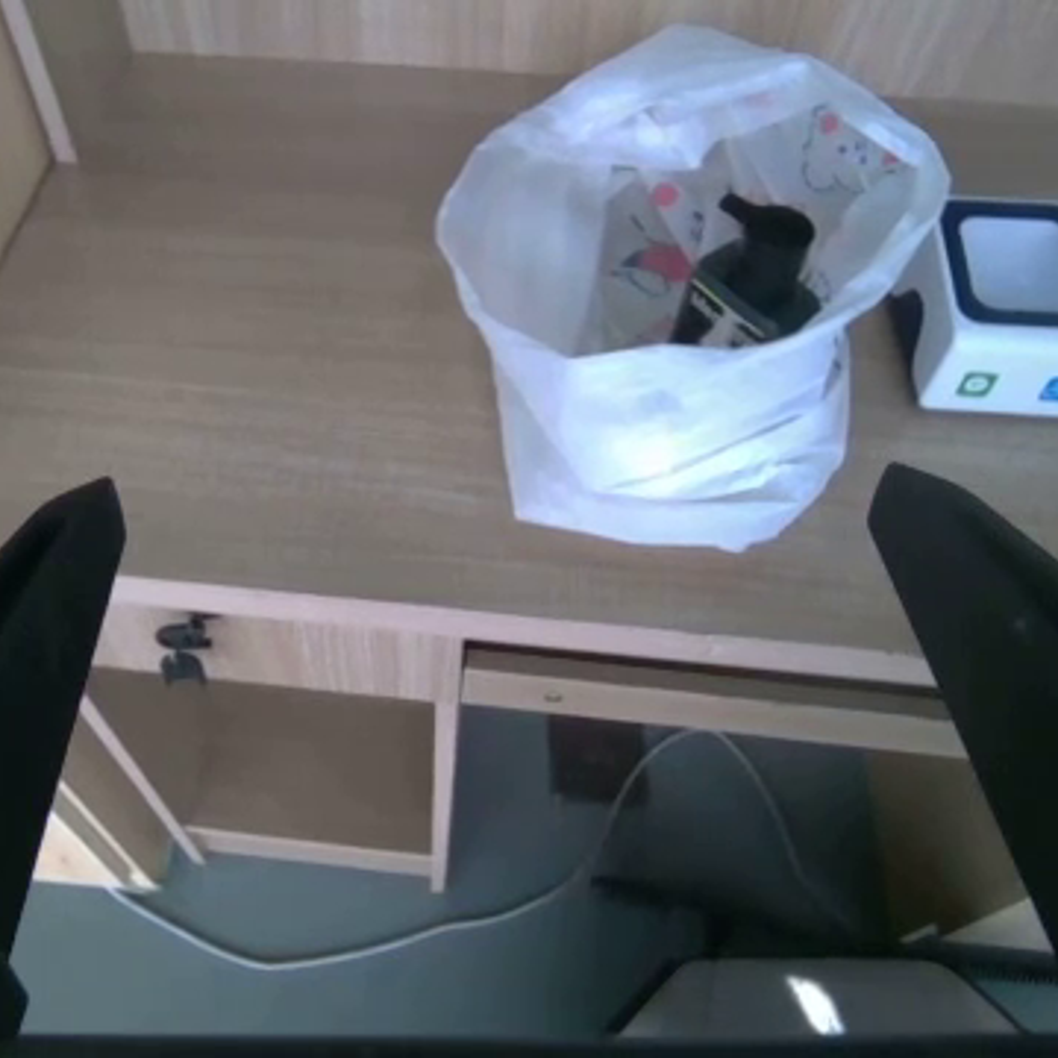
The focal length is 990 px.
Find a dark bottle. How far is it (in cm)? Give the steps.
Location: (750, 304)
Opposite edges: (698, 267), (812, 293)
Apparent span = √((812 - 698)² + (293 - 267)²) = 117 px
True span ≈ 5.3 cm
Depth = focal length · true span / apparent span = 990 · 5.3 / 117 = 44.8 cm
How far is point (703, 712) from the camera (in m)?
0.57
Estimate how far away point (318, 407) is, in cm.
54.5
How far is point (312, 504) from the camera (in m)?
0.51
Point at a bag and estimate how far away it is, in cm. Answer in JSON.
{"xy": [674, 442], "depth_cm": 43.8}
